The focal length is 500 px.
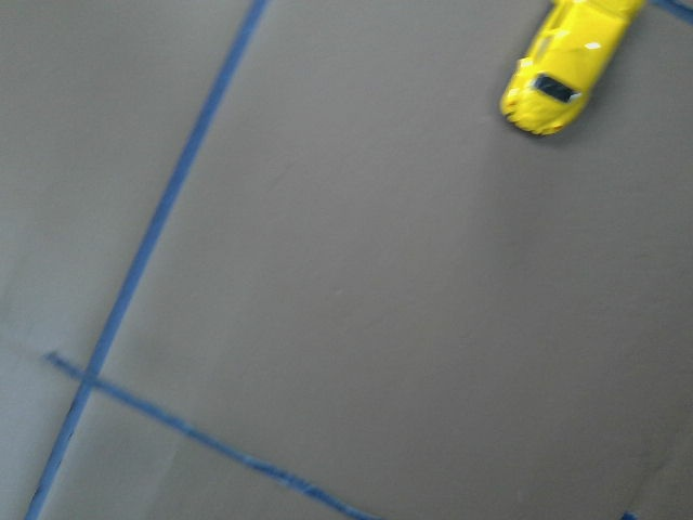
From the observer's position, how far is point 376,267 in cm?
34.7

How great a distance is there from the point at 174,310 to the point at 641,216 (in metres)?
0.326

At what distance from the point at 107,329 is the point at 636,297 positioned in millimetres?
371

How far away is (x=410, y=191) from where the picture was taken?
1.113 feet

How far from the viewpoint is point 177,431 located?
14.71 inches

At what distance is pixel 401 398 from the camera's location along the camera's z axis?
358 millimetres

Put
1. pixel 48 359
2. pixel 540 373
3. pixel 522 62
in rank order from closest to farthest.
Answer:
pixel 522 62
pixel 540 373
pixel 48 359

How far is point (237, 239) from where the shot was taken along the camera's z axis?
35.1 cm

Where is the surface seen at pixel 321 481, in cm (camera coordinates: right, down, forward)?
(-1.9, 16.1, 37.1)

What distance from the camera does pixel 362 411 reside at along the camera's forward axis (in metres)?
0.361

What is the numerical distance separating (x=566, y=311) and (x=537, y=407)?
0.071m

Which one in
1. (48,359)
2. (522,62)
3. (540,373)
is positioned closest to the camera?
(522,62)

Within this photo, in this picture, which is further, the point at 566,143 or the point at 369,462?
the point at 369,462

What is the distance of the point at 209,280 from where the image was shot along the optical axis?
0.356 m

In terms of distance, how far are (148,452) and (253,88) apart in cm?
27.6

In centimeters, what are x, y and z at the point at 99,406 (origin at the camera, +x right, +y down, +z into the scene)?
(-18.5, 10.7, 37.5)

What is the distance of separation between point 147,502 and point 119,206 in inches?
8.81

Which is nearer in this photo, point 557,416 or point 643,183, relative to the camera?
point 643,183

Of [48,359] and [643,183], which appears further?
[48,359]

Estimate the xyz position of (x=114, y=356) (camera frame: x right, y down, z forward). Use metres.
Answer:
(-0.171, 0.069, 0.369)

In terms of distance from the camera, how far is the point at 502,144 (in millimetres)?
332

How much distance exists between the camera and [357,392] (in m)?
0.360

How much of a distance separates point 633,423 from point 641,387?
0.026 meters
